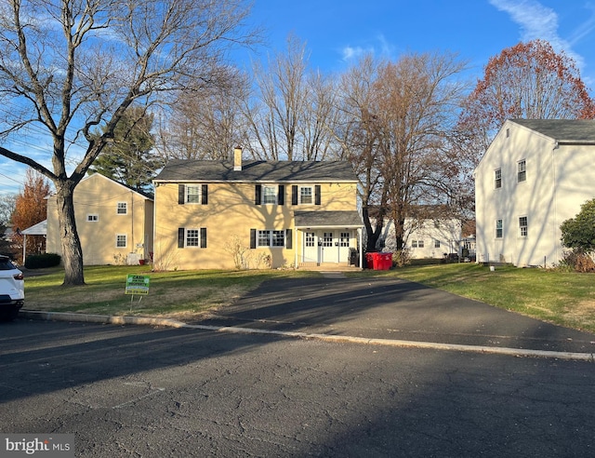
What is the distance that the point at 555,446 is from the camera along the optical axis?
3.49 meters

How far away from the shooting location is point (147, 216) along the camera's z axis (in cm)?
3388

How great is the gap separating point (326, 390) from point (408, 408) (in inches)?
38.1

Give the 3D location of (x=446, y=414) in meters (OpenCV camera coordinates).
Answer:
(1.48, 1.84, 4.16)

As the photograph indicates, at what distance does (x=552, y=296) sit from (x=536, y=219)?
34.7 feet

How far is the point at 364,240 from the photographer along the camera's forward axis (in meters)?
32.2

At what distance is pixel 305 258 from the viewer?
82.7ft

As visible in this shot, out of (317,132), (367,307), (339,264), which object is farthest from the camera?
(317,132)

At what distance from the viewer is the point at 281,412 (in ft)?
13.8

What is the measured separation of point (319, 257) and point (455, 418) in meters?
21.2

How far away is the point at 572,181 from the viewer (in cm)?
1966

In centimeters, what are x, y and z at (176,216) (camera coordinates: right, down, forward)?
(-751, -78, 2589)

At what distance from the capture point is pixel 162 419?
4012mm

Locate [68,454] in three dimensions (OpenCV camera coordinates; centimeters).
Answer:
(-184, 181, 336)

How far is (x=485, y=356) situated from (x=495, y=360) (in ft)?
0.76

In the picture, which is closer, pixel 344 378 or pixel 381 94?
pixel 344 378

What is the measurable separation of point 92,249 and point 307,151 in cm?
2019

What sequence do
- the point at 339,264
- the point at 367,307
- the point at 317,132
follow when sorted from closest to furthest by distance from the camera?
the point at 367,307
the point at 339,264
the point at 317,132

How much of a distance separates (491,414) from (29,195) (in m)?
53.1

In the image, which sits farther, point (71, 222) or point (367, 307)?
point (71, 222)

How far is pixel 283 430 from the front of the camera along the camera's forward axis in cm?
378

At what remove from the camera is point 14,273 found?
9.40 m

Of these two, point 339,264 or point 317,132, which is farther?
point 317,132
